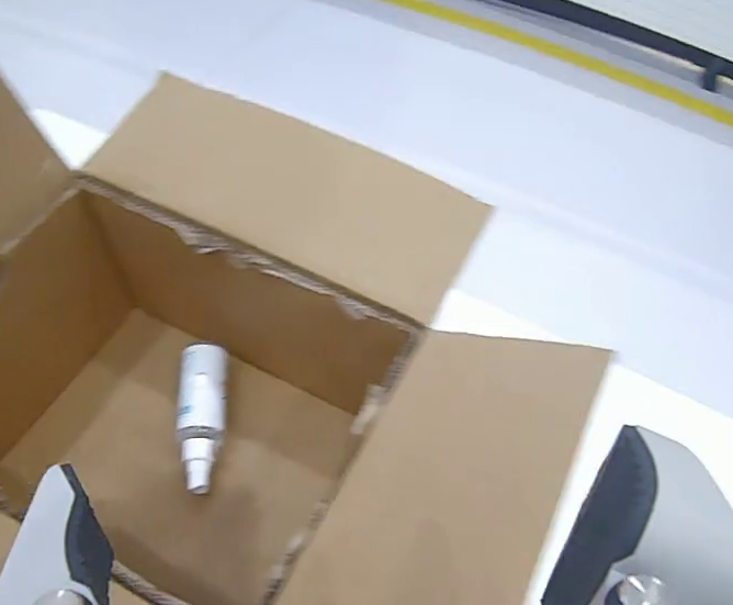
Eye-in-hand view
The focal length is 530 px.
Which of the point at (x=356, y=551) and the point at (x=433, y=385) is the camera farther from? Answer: The point at (x=433, y=385).
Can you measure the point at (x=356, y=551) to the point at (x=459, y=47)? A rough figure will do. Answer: Looks like 2.18 m.
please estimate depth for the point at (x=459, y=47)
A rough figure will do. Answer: It's about 2.14 m away.
